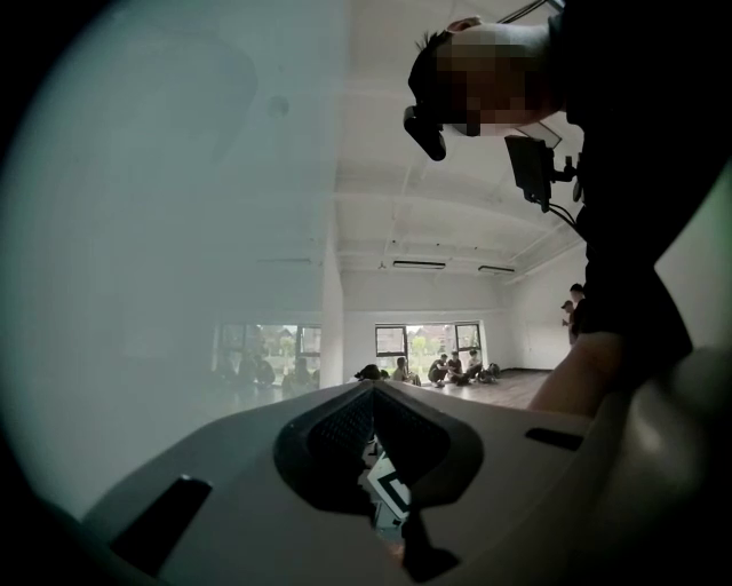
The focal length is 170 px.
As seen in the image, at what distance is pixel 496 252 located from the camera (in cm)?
382.6

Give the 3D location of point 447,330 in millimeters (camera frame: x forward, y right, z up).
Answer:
(4561, 2231, -1039)

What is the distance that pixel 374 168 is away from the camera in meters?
2.210

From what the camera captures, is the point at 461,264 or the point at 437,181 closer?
the point at 437,181

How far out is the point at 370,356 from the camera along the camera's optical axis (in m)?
3.964

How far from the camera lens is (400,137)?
1.772 metres

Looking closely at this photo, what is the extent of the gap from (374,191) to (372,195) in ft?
0.239

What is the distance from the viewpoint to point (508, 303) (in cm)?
446.0

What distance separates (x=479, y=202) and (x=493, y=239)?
1.325 m

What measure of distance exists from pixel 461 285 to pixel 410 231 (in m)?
2.381

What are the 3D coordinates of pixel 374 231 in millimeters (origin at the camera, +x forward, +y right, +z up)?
(3375, 123, 1248)

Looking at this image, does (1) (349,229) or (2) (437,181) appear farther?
(1) (349,229)

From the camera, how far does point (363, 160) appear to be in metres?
2.095

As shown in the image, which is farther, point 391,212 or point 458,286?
point 458,286

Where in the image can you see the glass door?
(170, 229)

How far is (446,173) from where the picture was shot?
220.0cm

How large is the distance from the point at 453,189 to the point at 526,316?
4.044 m

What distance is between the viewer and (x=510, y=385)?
117.17 inches
